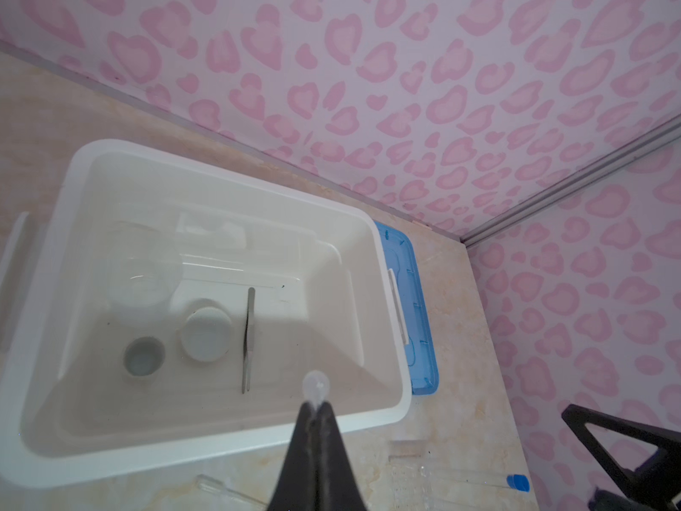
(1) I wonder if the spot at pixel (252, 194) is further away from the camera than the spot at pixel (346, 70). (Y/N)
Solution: N
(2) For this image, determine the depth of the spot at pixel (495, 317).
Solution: I'd estimate 83.3 centimetres.
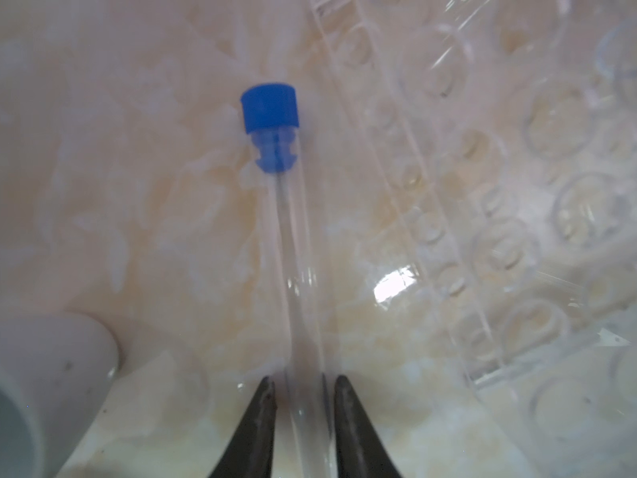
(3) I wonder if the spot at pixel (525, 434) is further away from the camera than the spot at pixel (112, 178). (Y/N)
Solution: Y
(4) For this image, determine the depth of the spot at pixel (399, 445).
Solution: I'd estimate 10.2 centimetres.
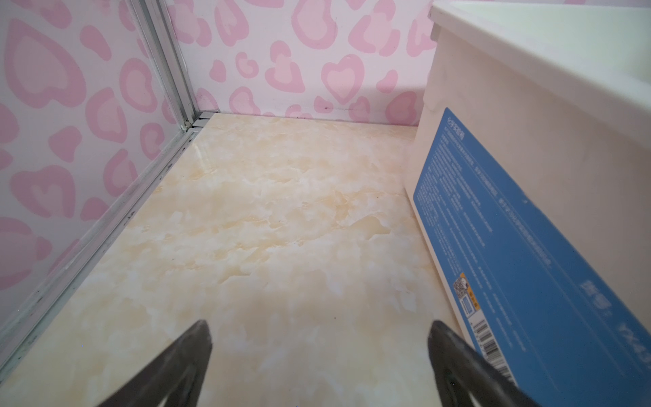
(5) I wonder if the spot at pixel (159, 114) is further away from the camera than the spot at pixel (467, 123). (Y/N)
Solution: Y
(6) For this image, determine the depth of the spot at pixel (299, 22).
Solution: I'd estimate 34.9 centimetres.
